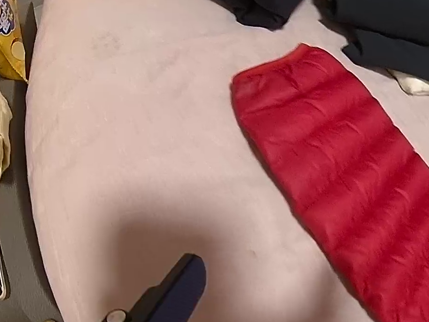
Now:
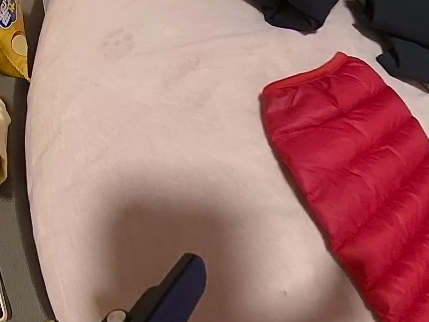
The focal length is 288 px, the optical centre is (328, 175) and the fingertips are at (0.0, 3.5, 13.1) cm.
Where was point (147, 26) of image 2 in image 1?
[132, 29]
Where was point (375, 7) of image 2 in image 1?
[338, 2]
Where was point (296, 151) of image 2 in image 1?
[263, 129]
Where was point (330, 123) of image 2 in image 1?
[292, 104]
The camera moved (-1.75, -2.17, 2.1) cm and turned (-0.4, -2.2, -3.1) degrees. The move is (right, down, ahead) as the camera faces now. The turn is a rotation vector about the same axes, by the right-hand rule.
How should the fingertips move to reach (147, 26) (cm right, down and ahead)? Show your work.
Same point in image 1: (132, 29)
Lens distortion: too large to triangulate
Depth by eye ≈ 16.8 cm
Right of the camera ≈ -14.0 cm
Down from the camera ≈ -11.5 cm
Offset = (right, down, depth) − fingertips = (-14.0, -11.5, 16.8) − (0.0, 3.5, 13.1) = (-14.0, -15.0, 3.7) cm
Would closing now pinch that exact spot? no
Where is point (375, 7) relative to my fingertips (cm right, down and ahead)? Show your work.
Same point in image 1: (338, 2)
Lens distortion: too large to triangulate
Depth by eye ≈ 27.1 cm
Right of the camera ≈ 5.1 cm
Down from the camera ≈ -18.2 cm
Offset = (right, down, depth) − fingertips = (5.1, -18.2, 27.1) − (0.0, 3.5, 13.1) = (5.1, -21.7, 14.0) cm
Would closing now pinch that exact spot? no
